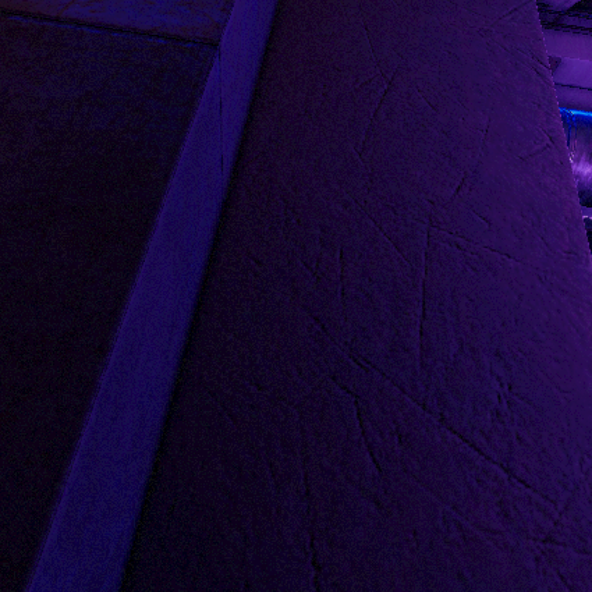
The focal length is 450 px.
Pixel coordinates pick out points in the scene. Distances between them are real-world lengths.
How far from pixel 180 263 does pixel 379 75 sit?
3146 millimetres

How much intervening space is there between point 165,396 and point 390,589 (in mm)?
1511

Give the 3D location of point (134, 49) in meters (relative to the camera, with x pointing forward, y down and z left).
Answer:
(2.24, -1.21, 0.81)

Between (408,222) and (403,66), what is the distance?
1906 millimetres

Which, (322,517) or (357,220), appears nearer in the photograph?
(322,517)

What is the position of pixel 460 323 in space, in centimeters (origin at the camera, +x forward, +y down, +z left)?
(306, 20, -107)

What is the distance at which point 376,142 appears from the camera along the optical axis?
12.8 feet

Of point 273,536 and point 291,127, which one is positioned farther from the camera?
point 291,127

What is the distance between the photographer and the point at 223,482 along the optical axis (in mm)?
2323

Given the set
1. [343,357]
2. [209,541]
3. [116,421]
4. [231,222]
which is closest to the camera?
[116,421]

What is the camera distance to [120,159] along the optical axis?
1852mm

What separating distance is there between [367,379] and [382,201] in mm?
1482

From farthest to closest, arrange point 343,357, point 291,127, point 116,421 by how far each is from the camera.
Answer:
point 291,127 > point 343,357 > point 116,421

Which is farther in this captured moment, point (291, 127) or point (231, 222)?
point (291, 127)

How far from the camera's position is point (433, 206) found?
359 cm

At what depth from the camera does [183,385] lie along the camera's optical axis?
258 cm

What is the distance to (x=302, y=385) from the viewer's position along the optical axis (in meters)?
2.68

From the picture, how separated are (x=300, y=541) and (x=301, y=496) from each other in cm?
22

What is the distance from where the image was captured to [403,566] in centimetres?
224

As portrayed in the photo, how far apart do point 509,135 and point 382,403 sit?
110 inches

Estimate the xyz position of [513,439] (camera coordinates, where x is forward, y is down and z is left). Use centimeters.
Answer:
(268, 85, -126)

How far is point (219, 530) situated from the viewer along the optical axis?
7.21ft

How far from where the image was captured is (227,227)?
3235 millimetres
